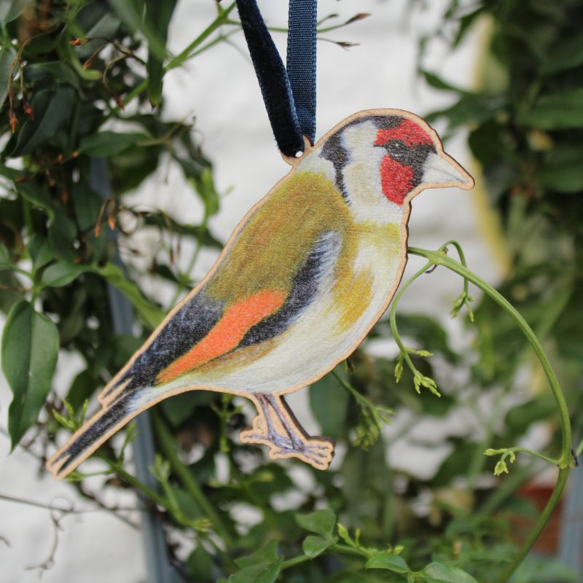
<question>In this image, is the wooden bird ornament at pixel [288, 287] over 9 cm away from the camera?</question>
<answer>yes</answer>
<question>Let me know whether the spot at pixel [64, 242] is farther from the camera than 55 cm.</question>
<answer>no</answer>
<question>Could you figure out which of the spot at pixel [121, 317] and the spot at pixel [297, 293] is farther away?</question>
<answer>The farther one is the spot at pixel [121, 317].</answer>
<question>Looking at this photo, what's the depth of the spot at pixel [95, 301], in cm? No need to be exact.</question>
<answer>Roughly 26 cm from the viewpoint.</answer>
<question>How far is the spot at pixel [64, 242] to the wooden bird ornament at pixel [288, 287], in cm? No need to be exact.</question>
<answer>Roughly 6 cm in a straight line.</answer>
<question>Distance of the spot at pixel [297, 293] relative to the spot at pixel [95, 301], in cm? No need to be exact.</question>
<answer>Around 7 cm.</answer>
